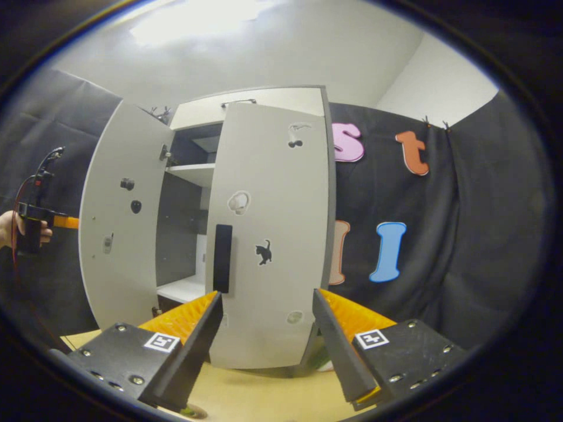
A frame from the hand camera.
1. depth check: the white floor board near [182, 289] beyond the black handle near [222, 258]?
Yes
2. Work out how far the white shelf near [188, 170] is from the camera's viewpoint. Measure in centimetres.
The camera depth at the white shelf near [188, 170] is 52.0 cm.
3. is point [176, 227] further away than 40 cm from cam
Yes
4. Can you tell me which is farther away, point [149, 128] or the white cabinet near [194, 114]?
Of the two, point [149, 128] and the white cabinet near [194, 114], the farther is the white cabinet near [194, 114].
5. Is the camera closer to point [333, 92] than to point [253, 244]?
No
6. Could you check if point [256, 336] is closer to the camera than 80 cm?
Yes
